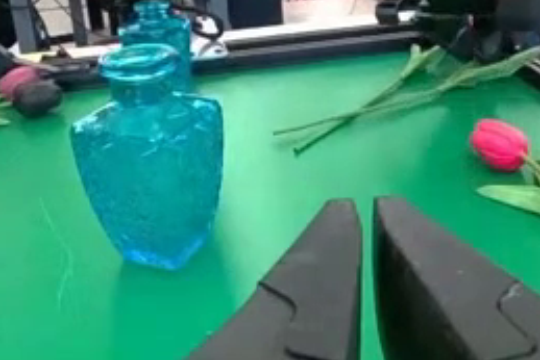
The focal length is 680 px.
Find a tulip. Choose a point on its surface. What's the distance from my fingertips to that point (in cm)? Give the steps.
Where the fingertips would meet: at (353, 233), depth: about 10.9 cm
Tulip: at (501, 144), depth: about 48.6 cm
Ahead = object depth - fingertip depth = 48.6 - 10.9 = 37.7 cm
Right of the fingertips: about 14.2 cm
Down from the fingertips: about 0.1 cm
Straight-line distance = sqrt(ahead^2 + right^2 + down^2) = sqrt(37.7^2 + 14.2^2 + 0.1^2) = 40.3 cm
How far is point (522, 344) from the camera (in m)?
0.062
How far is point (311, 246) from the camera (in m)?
0.086
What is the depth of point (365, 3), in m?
4.496
